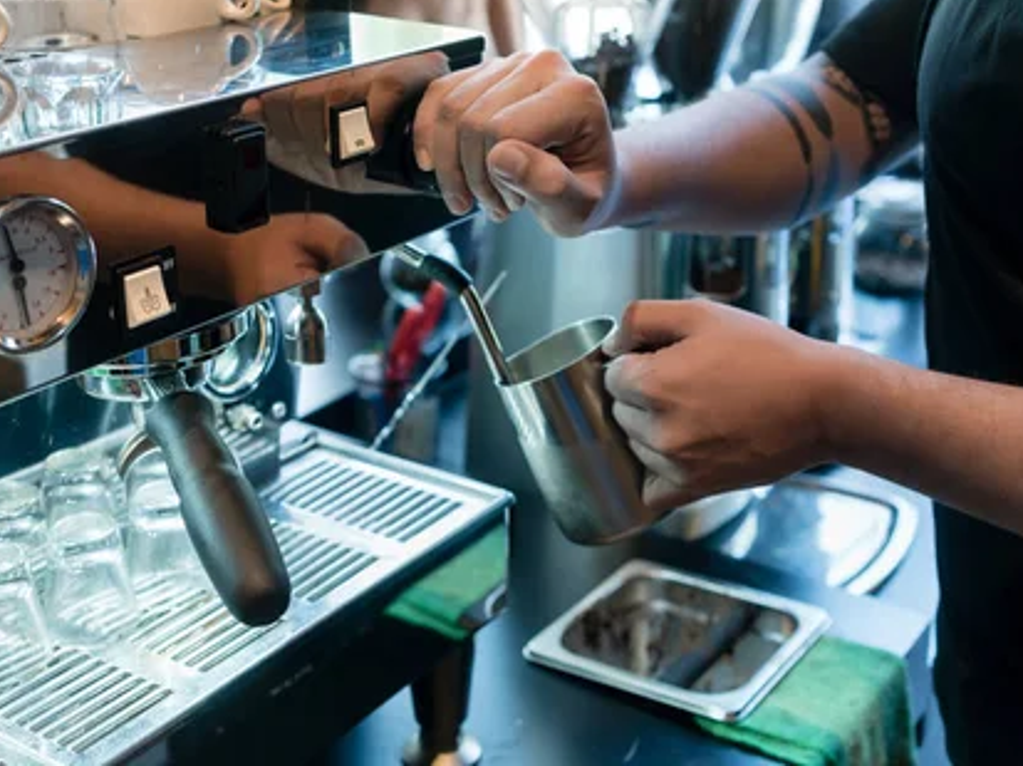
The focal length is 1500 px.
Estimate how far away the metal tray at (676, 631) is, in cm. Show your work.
Edges: (523, 652), (828, 618)
Real span ~ 23.8 cm
Apparent span = sqrt((828 - 523)**2 + (652 - 618)**2) = 307 px
Distance from the camera = focal length * real span / apparent span = 1500 * 23.8 / 307 = 116.3 cm
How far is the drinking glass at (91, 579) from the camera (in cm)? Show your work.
Edges: (71, 513), (100, 647)
Real span ~ 7.8 cm
Apparent span = sqrt((100 - 71)**2 + (647 - 513)**2) = 137 px
Distance from the camera = focal length * real span / apparent span = 1500 * 7.8 / 137 = 85.4 cm
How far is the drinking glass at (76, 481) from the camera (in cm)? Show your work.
Edges: (40, 486), (119, 486)
Real span ~ 4.6 cm
Apparent span = 119 - 40 = 79 px
Distance from the camera = focal length * real span / apparent span = 1500 * 4.6 / 79 = 87.3 cm
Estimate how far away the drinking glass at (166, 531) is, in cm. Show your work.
Edges: (155, 449), (208, 593)
Real span ~ 8.9 cm
Apparent span = sqrt((208 - 155)**2 + (593 - 449)**2) = 153 px
Distance from the camera = focal length * real span / apparent span = 1500 * 8.9 / 153 = 87.3 cm
